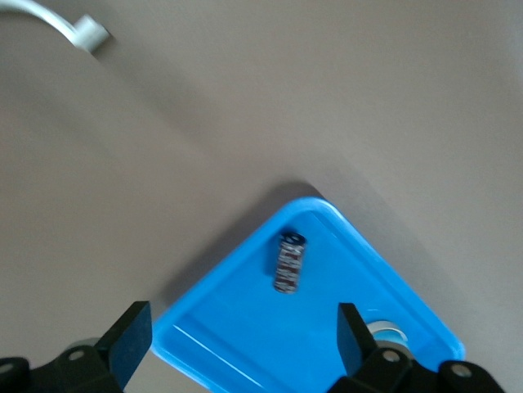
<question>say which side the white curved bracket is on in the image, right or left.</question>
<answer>left</answer>
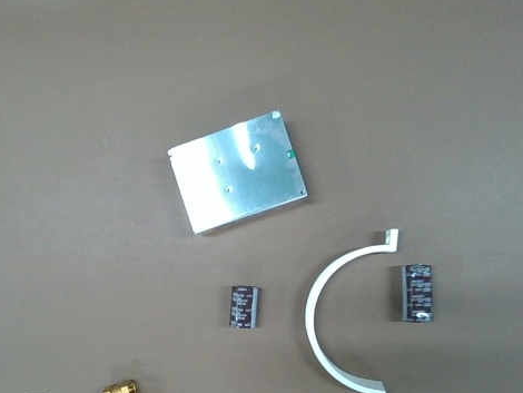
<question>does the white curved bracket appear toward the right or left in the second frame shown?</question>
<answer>right</answer>
